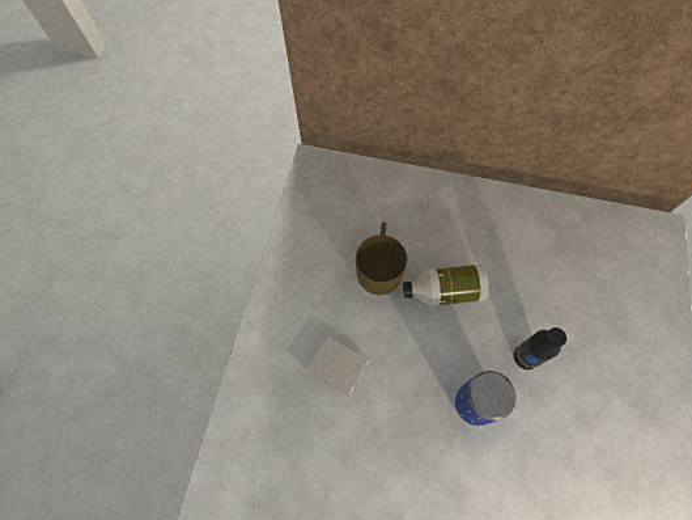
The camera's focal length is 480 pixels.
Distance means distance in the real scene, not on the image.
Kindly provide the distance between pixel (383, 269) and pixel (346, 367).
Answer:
about 20.6cm
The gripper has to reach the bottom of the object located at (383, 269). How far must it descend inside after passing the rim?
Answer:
about 7.4cm
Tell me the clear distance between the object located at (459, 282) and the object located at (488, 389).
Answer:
about 13.7cm
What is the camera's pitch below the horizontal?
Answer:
about 66°
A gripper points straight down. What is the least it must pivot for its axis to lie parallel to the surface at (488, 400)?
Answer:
about 90°
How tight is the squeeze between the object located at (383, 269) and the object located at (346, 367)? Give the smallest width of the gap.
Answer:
about 11.2cm
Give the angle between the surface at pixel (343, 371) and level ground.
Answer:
about 0°
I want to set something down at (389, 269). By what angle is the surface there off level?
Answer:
about 1°
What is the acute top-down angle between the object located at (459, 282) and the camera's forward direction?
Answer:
about 87°
